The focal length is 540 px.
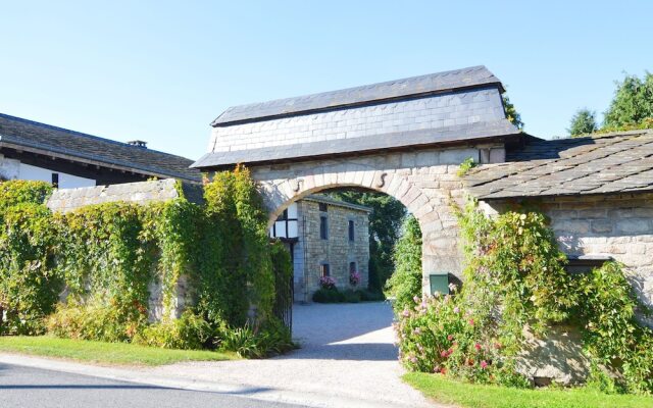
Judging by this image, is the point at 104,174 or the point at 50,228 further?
the point at 104,174

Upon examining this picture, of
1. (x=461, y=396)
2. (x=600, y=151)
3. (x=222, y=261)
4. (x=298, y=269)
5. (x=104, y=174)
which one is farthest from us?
(x=298, y=269)

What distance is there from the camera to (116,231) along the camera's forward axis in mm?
9984

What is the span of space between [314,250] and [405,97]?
15.8 meters

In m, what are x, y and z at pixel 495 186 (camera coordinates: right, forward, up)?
(2.33, 7.52, 0.25)

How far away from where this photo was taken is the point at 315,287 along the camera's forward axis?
79.8 ft

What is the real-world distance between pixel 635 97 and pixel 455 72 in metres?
15.4

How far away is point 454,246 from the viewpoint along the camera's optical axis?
27.4 feet

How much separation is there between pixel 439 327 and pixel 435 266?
1.07m

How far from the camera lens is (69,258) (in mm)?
10602

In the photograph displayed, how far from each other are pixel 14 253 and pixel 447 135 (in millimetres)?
8755

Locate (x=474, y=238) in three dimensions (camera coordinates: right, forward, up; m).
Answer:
(2.08, 7.62, -0.48)

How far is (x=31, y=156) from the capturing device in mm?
14297

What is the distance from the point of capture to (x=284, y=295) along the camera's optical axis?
35.8ft

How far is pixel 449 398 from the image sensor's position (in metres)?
6.20

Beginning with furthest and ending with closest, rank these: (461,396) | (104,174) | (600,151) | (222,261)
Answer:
(104,174), (222,261), (600,151), (461,396)

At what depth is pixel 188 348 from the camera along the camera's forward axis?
9414 millimetres

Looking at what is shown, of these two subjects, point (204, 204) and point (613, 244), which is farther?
point (204, 204)

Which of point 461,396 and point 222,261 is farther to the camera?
point 222,261

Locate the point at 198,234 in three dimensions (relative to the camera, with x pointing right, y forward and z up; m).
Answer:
(-2.31, 9.83, -0.54)

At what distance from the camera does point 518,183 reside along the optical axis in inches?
295

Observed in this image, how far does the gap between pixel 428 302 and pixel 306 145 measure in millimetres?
3483

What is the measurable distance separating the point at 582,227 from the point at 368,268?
74.8 feet
